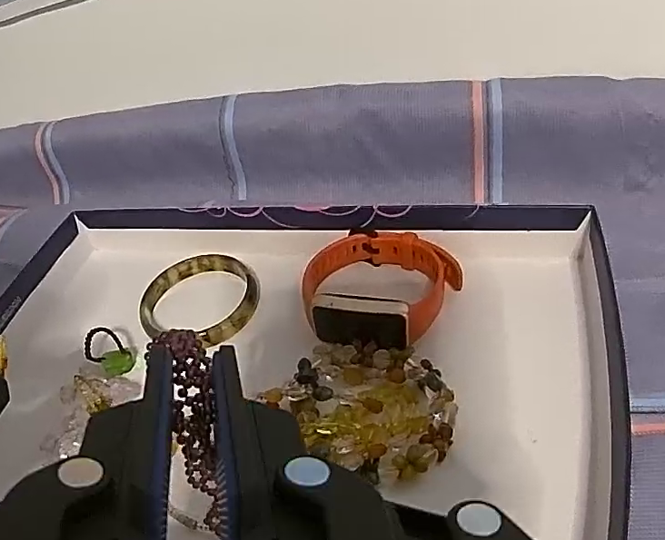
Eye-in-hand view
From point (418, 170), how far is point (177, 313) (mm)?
Best guess: 172 mm.

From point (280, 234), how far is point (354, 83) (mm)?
Best guess: 121 mm.

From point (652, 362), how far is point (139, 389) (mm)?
Best guess: 234 mm.

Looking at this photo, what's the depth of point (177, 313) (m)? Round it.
Depth: 0.28 m.

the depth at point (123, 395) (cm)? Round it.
It's about 24 cm away.

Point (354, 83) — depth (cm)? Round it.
Estimated at 34 cm.

